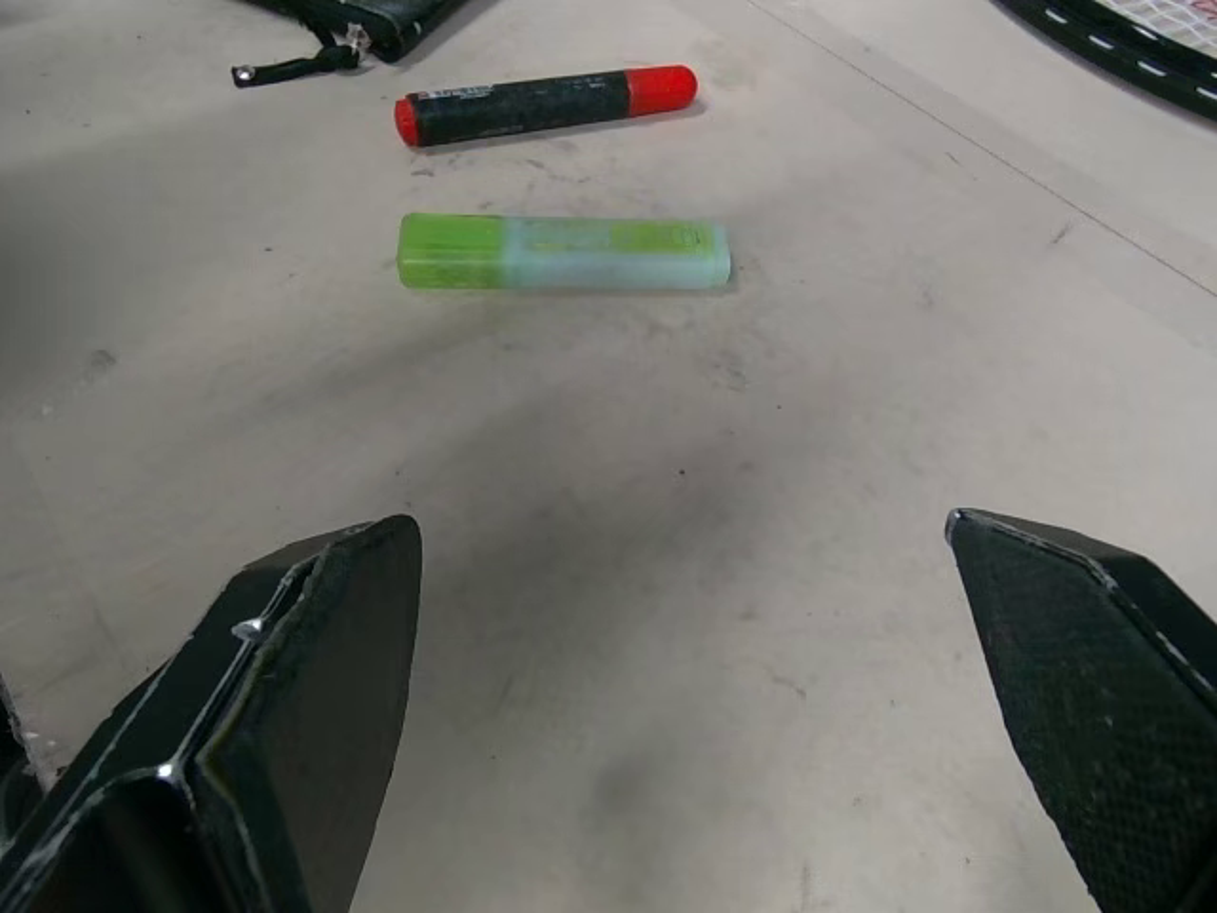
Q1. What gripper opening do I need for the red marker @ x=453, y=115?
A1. 1.6cm

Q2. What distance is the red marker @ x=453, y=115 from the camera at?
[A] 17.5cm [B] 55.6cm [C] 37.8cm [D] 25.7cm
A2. D

